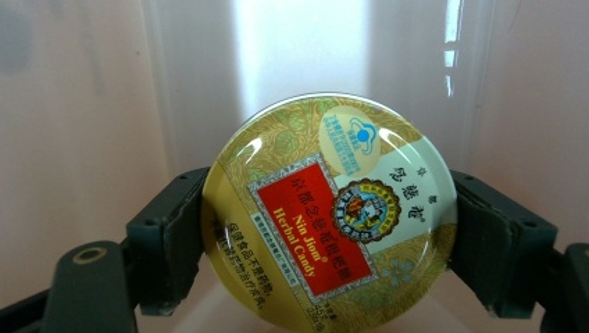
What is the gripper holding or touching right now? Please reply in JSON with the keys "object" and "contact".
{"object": "round herbal candy tin", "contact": "held between the two black fingers"}
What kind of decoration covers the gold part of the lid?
The gold area is covered with a fine, swirling pattern with greenish plant-like shapes.
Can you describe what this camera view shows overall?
A round, mostly gold tin of Nin Jiom Herbal Candy sits between two black gripper fingers. Its lid has a red label, Chinese writing and a round emblem. Behind it are smooth, pale surfaces, with a bright patch of light reflecting in the middle.
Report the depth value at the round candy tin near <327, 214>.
7.1 cm
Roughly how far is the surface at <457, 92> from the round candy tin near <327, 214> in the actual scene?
9.6 cm
